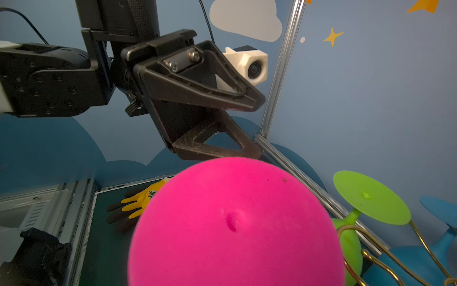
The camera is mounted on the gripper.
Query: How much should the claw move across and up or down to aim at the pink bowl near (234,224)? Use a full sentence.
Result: Aiming the tool tip at the pink bowl near (234,224) without moving forward requires 0.1 cm to the right and 3.2 cm up.
